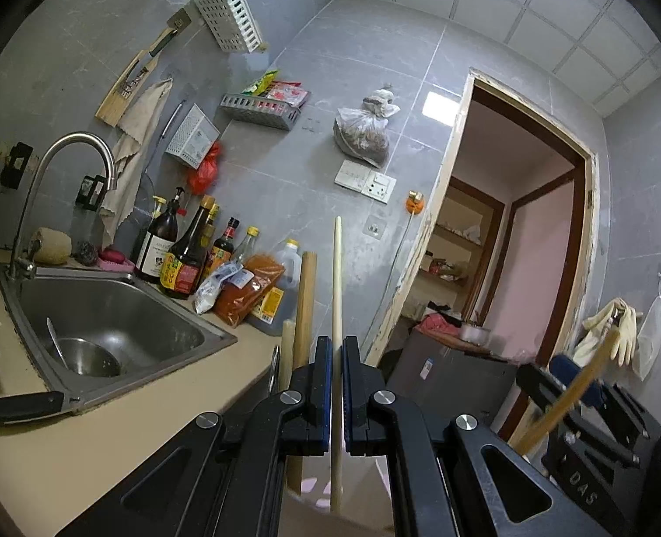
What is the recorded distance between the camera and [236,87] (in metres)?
0.744

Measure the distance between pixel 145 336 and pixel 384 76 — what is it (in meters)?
1.110

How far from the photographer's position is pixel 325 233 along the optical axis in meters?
0.770

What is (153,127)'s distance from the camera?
0.476 metres

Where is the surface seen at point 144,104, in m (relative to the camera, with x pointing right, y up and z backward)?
(-0.441, 0.393, -0.431)

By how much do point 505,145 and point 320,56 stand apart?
4.939 ft

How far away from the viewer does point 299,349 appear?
117 millimetres

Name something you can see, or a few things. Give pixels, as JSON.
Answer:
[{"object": "pale wooden chopstick", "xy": [337, 287]}]

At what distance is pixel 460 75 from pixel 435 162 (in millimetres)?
479

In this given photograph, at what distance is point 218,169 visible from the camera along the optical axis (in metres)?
0.815

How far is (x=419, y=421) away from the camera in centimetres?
6.6

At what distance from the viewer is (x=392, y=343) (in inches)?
78.28

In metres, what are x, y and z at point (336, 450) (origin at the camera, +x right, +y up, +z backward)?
(0.002, -0.077, -0.095)

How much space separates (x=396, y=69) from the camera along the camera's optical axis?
79.5 cm

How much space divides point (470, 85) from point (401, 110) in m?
0.374

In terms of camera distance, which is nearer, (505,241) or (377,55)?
(377,55)

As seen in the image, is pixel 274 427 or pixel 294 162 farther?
pixel 294 162

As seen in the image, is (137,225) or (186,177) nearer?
(137,225)
